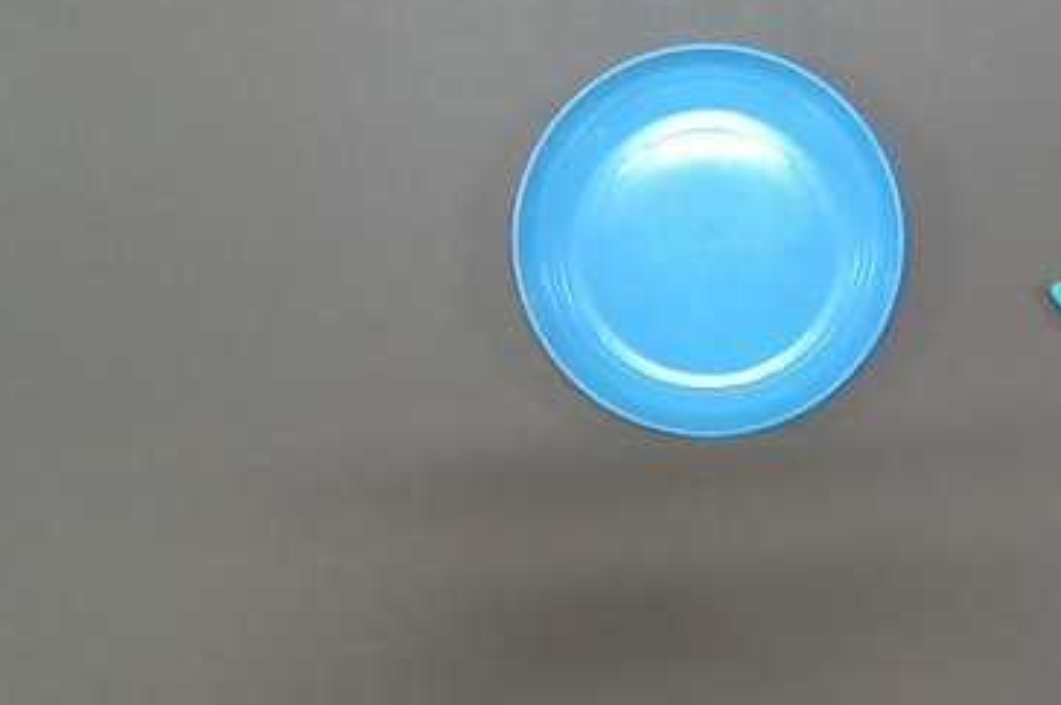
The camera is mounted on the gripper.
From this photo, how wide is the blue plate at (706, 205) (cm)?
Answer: My estimate is 20cm.
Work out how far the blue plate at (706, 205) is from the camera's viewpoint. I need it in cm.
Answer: Looks like 59cm.
